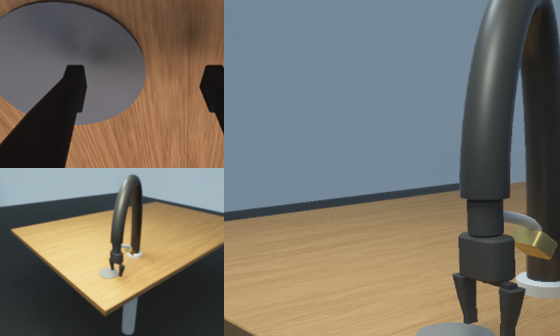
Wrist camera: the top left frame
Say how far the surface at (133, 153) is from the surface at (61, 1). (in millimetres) 154 millimetres
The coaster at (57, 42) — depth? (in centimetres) 11.5 centimetres
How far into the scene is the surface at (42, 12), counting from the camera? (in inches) 4.1 inches
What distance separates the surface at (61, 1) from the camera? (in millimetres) 100 millimetres
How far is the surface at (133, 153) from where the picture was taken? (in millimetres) 204 millimetres
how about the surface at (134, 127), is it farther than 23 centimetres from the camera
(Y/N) N
